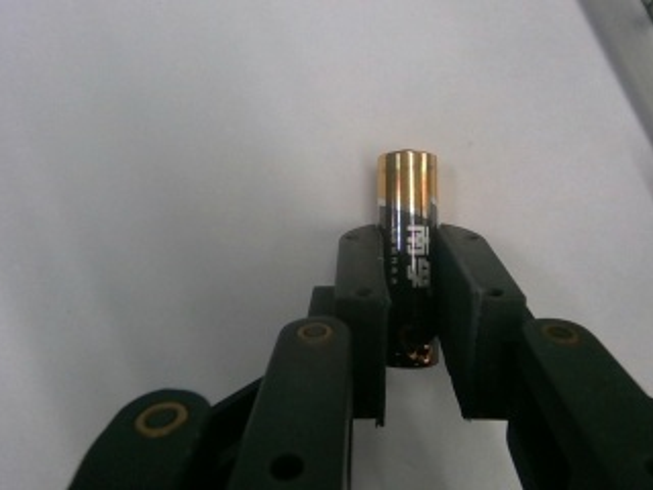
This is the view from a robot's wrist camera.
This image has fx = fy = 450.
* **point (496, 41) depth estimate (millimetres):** 111
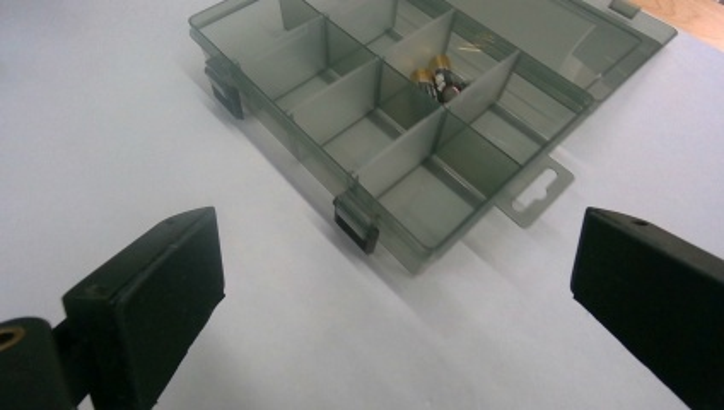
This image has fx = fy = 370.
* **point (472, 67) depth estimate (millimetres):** 252
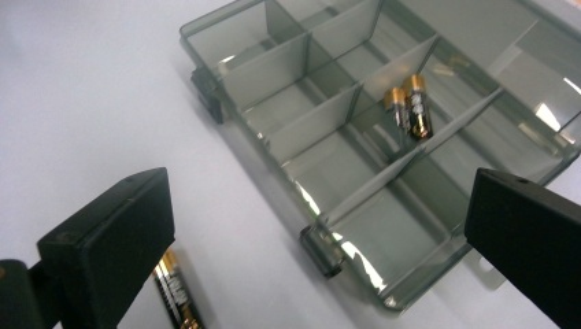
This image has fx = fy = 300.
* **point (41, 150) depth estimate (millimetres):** 196
